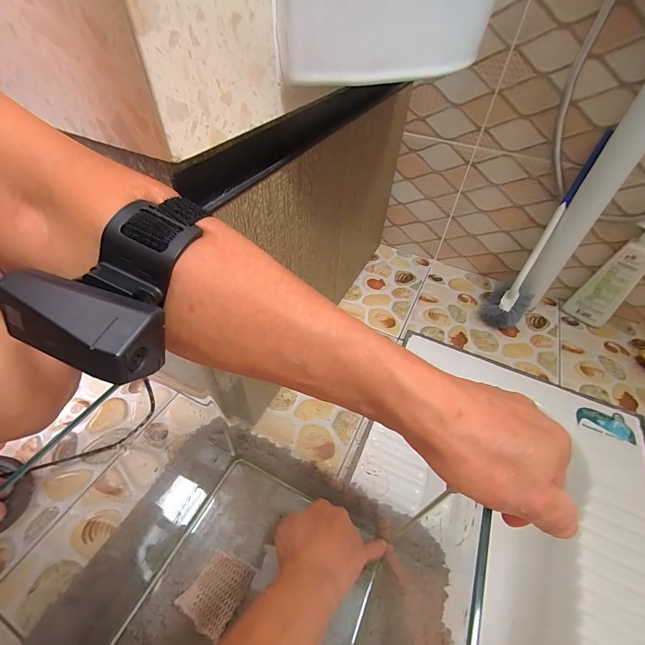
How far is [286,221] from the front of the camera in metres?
0.347

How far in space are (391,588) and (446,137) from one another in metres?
0.759

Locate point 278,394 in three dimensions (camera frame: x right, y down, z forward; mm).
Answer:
(-76, 125, 549)

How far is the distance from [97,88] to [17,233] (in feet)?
0.290

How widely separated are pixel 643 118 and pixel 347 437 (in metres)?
0.638

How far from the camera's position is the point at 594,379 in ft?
1.976

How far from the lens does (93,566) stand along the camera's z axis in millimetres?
379

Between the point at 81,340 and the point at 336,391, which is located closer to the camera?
the point at 81,340

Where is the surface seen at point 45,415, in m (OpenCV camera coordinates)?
(-0.208, 0.070, 0.238)

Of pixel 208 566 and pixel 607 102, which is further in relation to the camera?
pixel 607 102

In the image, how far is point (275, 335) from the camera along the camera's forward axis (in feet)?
0.553

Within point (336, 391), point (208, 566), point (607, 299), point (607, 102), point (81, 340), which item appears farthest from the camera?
point (607, 299)

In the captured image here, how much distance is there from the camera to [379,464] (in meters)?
0.482

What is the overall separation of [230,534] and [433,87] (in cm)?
80.2

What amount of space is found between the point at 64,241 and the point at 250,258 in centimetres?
9.2

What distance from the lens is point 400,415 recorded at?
0.167 metres

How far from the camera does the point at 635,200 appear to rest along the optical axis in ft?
1.864

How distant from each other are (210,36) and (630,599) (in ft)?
2.314

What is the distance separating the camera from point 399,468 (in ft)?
1.588

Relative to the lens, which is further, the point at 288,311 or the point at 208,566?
the point at 208,566

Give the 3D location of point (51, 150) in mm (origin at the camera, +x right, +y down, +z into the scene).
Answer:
(-133, -84, 155)

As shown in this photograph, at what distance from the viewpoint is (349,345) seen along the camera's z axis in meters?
0.166

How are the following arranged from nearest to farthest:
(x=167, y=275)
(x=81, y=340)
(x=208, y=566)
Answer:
(x=81, y=340), (x=167, y=275), (x=208, y=566)
